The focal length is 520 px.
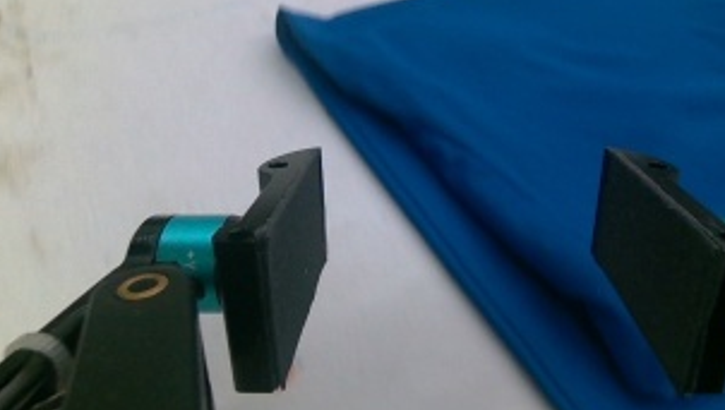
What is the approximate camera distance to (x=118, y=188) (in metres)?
0.17

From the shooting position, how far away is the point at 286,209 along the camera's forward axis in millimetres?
87

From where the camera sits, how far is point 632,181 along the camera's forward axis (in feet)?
0.30

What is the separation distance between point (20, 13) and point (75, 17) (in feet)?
0.06

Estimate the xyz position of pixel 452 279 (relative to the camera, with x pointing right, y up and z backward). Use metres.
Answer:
(0.028, -0.023, -0.162)

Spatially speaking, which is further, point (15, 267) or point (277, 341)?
point (15, 267)

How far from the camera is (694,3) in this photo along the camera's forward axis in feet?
0.88

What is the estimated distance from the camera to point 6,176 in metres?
0.17

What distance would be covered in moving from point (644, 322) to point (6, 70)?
21.5cm

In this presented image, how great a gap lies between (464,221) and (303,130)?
6.7 centimetres

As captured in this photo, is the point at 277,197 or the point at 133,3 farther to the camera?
the point at 133,3

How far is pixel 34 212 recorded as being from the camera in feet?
0.53

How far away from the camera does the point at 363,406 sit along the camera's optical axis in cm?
13.8

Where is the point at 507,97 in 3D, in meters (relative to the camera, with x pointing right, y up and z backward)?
(0.059, 0.044, -0.206)

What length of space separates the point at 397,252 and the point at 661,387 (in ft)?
0.28

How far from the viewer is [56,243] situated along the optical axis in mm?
157

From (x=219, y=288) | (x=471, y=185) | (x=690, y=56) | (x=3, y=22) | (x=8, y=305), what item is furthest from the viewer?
(x=690, y=56)

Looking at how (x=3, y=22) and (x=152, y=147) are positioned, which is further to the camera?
(x=3, y=22)

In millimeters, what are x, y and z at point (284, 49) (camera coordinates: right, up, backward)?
(-32, 64, -216)

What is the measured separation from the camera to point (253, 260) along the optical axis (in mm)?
77

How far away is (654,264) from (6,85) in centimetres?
20.8

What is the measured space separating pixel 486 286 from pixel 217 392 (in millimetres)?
81

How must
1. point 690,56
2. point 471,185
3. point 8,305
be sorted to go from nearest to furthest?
1. point 8,305
2. point 471,185
3. point 690,56
